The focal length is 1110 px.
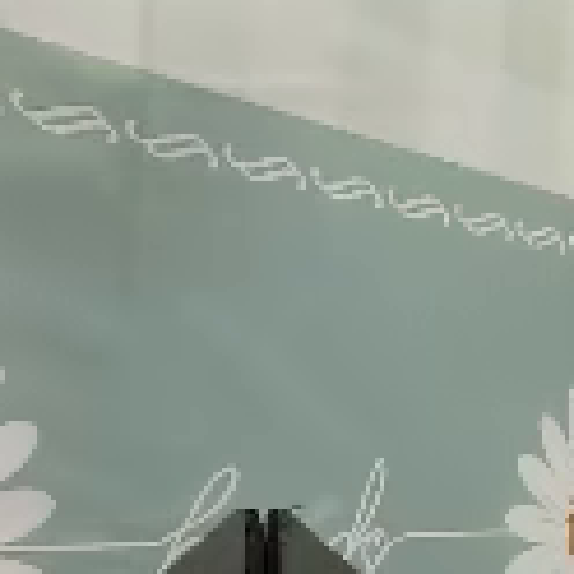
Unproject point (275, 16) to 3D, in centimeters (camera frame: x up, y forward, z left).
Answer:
(8.2, 34.6, 0.4)

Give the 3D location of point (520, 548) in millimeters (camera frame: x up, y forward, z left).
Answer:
(-99, 417, -89)

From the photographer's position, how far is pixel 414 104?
386mm

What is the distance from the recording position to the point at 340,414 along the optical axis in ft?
1.174

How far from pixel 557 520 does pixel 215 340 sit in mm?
183

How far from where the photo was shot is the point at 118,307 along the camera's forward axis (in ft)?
1.001

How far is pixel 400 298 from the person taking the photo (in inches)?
14.91

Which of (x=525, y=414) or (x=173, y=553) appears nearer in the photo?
(x=173, y=553)

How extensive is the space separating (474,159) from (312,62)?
81mm

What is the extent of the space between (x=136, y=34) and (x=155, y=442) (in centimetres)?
11.3

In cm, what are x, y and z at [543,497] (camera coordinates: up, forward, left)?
(-8.2, 42.7, -10.0)

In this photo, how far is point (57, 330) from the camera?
292 millimetres

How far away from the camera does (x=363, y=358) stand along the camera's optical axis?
0.366m

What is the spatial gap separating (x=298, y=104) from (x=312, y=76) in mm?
11

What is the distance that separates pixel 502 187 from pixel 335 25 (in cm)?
9.6

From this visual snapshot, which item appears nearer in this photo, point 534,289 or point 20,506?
point 20,506

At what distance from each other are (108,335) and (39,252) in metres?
0.030

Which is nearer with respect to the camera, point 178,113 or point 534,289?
point 178,113

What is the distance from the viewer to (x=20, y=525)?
282 millimetres

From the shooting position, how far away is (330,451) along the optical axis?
35.5 centimetres

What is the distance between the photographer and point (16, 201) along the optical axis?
0.287 meters
